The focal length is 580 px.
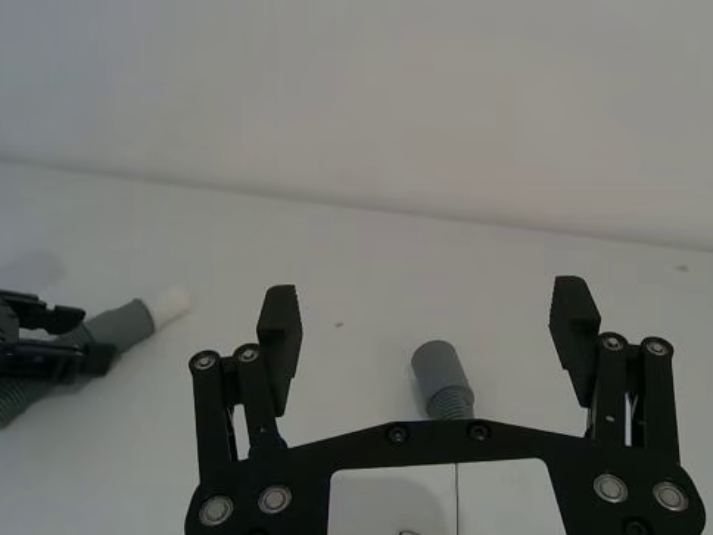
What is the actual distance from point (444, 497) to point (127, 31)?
18.28 inches

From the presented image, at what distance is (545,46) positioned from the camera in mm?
386

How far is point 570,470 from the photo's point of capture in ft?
0.356

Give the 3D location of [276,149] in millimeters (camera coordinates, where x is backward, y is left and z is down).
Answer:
(-493, 67, -100)

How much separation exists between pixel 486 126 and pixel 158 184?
0.296 meters

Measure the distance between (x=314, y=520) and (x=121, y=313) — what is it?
0.948 feet

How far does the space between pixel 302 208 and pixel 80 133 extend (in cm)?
21.6

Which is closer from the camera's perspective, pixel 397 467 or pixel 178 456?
pixel 397 467

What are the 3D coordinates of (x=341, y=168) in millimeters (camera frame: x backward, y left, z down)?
(-489, 12, -84)

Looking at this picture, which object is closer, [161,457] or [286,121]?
[161,457]

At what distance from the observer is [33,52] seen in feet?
1.610

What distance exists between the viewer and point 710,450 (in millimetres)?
299

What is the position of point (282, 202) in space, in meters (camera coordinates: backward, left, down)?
(-0.507, 0.064, -0.057)

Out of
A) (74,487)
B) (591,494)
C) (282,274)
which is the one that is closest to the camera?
(591,494)

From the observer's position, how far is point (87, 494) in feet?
0.941

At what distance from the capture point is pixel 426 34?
1.321 ft

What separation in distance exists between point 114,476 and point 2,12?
39.3cm

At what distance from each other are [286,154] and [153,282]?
15.4cm

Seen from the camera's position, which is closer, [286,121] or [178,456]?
[178,456]

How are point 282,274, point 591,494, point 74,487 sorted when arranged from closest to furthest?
1. point 591,494
2. point 74,487
3. point 282,274

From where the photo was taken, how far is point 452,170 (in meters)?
0.463

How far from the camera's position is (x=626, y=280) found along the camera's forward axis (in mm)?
413

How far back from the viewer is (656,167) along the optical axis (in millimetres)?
418
